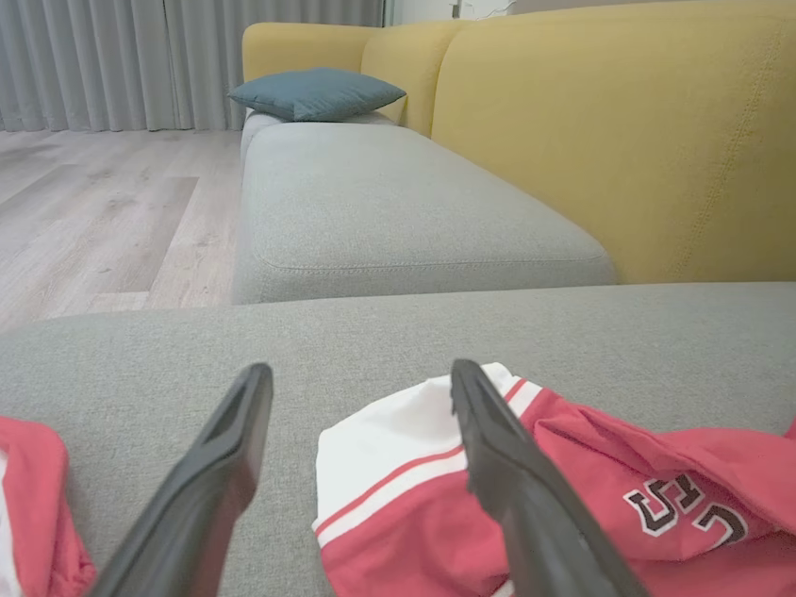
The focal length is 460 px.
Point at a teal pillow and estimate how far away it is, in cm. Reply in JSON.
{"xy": [323, 95], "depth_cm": 153.4}
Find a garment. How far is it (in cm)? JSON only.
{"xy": [750, 505], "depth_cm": 19.5}
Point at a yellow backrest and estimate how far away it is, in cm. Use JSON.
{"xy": [691, 121], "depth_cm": 59.7}
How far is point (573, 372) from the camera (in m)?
0.330
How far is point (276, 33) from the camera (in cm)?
244.6
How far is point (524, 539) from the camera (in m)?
0.068
